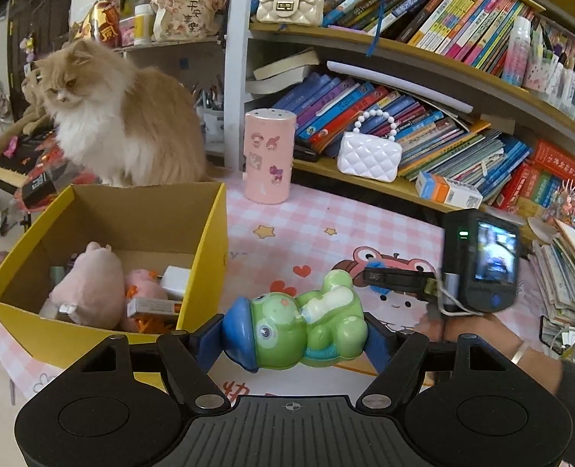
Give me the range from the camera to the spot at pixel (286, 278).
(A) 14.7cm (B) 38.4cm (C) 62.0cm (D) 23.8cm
(B)
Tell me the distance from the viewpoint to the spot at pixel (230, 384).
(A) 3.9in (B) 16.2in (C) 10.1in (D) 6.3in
(C)
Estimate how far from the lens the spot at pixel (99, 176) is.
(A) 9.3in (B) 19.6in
(B)
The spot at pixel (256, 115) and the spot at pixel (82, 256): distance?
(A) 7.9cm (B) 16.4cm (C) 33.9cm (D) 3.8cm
(C)
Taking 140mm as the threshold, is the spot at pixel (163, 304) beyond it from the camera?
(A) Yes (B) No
(A)
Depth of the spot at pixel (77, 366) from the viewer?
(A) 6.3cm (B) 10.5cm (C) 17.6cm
(A)
